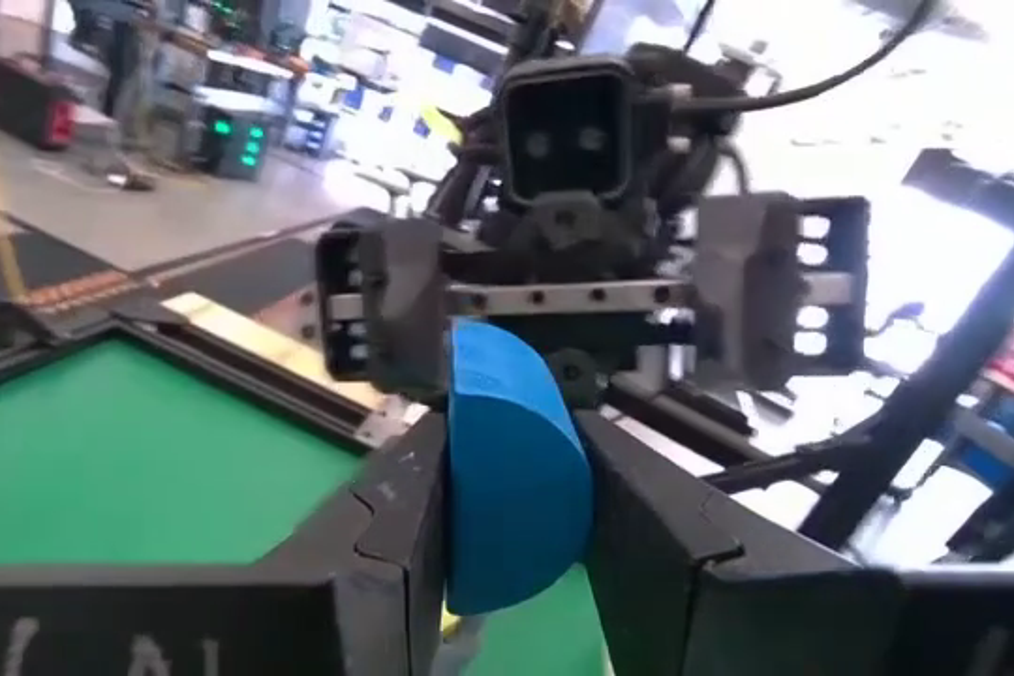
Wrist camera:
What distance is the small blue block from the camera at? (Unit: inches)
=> The camera sees the small blue block at a depth of 3.4 inches.
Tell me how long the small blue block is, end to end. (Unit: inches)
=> Lengthwise, the small blue block comes in at around 1.7 inches.
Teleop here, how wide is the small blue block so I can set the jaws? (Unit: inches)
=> The width across the small blue block works out to 0.8 inches.
